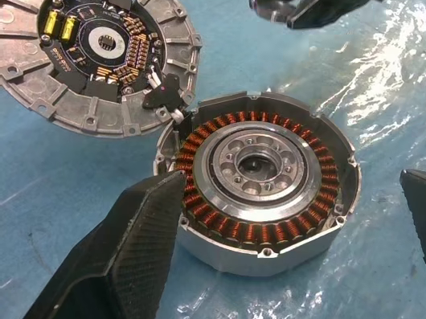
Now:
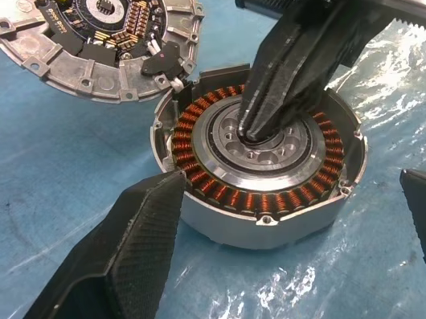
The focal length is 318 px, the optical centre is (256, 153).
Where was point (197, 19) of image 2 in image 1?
[195, 49]
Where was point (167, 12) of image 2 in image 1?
[166, 44]
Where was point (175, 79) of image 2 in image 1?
[175, 110]
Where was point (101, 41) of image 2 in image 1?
[104, 77]
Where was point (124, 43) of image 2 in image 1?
[125, 78]
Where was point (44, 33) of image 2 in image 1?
[50, 74]
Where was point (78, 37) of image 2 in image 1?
[81, 74]
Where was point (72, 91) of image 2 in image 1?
[78, 129]
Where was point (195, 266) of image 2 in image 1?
[203, 293]
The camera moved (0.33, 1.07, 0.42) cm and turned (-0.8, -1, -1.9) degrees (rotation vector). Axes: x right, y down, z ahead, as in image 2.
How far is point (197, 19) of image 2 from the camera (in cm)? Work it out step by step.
In image 1: (195, 49)
Lens distortion: small
With the camera's turn undone = (195, 49) rotated by (0.8, 1, 1.9) degrees = (204, 43)
Shift in y = 43 - 19 = 24 px
Pixels from centre = 43 - 153 = -110 px
Depth = (focal length * move down - pixels from centre * move ahead) / shift = (318 * 1.07 - (-110) * 0.42) / 24 = (340.26 - (-46.2)) / 24 = 386.46 / 24 = 16.1 cm
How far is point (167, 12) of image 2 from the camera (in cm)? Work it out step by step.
In image 1: (166, 44)
Lens distortion: small
With the camera's turn undone = (166, 44) rotated by (0.8, 1, 1.9) degrees = (175, 37)
Shift in y = 37 - 12 = 25 px
Pixels from centre = 37 - 153 = -116 px
Depth = (focal length * move down - pixels from centre * move ahead) / shift = (318 * 1.07 - (-116) * 0.42) / 25 = (340.26 - (-48.72)) / 25 = 388.98 / 25 = 15.6 cm
